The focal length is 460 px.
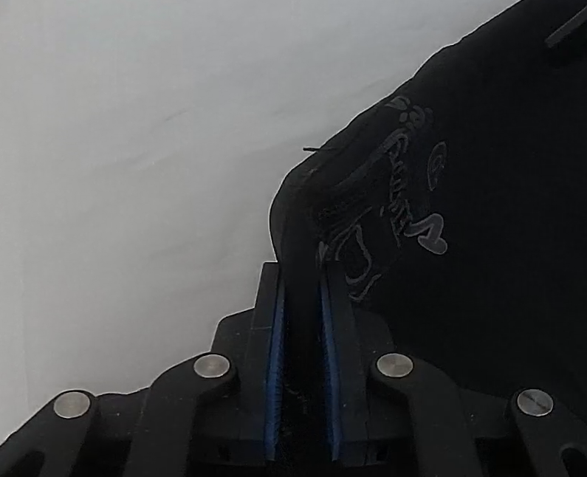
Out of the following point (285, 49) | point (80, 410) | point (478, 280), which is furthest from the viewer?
point (285, 49)

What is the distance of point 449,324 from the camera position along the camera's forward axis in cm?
18.4

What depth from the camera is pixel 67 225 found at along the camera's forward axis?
9.36 inches

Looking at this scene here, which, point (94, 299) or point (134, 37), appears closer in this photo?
point (94, 299)

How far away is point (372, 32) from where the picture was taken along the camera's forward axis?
25.0 centimetres

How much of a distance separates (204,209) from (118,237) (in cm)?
4.9

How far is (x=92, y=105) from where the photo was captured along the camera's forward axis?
27.4 cm

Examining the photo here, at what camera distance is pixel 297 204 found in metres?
0.121

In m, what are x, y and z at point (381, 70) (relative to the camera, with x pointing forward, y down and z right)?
(0.237, -0.092, 0.049)

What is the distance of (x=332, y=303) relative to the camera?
0.103 meters

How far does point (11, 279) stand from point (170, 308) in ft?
0.358

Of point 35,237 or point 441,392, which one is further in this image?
point 35,237

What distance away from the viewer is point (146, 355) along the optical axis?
19.9 centimetres

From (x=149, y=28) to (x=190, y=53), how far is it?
5.5cm

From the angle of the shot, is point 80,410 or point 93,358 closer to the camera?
point 80,410

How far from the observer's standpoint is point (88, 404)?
0.228ft

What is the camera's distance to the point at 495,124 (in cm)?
19.3

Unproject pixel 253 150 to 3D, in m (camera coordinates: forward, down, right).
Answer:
(0.233, -0.045, -0.021)

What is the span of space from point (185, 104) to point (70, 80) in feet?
0.364

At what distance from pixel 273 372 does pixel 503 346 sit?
130 millimetres

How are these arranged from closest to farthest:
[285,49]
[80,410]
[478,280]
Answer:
[80,410]
[478,280]
[285,49]

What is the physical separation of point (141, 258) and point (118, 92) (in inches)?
4.84

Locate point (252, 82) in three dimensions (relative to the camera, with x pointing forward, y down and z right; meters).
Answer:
(0.252, -0.089, -0.024)
